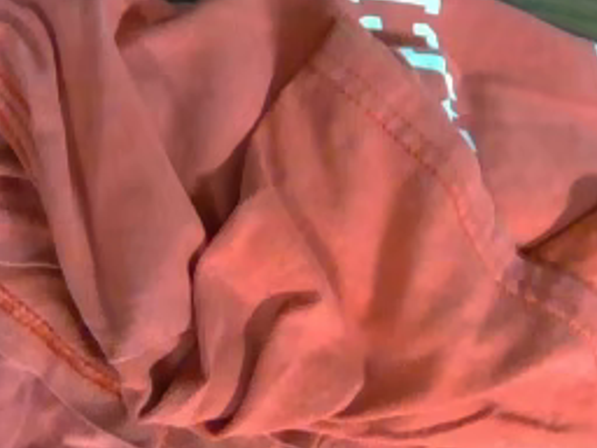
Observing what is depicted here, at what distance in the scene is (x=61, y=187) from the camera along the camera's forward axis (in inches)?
7.10

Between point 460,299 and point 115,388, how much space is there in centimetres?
11.3

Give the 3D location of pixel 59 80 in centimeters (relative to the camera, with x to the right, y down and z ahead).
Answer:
(-5.9, -3.6, 18.6)

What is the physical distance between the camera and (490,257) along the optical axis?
0.836 feet

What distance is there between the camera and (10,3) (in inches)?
7.41

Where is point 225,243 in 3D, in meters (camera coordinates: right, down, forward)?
(-0.020, 0.005, 0.204)

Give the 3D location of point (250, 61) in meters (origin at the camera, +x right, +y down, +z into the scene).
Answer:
(-0.014, -0.047, 0.219)

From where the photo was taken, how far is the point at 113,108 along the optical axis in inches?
7.33

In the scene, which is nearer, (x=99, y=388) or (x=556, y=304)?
(x=99, y=388)

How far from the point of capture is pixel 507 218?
0.265 m

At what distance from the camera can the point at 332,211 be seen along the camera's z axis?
227mm

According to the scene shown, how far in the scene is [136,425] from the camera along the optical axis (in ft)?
0.638

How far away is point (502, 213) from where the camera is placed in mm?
265

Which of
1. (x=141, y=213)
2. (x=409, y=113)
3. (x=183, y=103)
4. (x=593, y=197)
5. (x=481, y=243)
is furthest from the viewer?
(x=593, y=197)

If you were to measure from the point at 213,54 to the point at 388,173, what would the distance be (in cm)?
6.3

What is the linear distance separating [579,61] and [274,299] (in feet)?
0.503

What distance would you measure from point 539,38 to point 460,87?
35 millimetres

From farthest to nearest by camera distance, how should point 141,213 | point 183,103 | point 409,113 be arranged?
point 409,113 > point 183,103 > point 141,213

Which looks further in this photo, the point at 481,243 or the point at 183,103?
the point at 481,243

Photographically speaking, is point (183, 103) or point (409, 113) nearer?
point (183, 103)

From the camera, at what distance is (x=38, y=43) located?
0.603ft

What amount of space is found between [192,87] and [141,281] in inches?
2.28

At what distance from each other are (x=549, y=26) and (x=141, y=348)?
19.2 centimetres
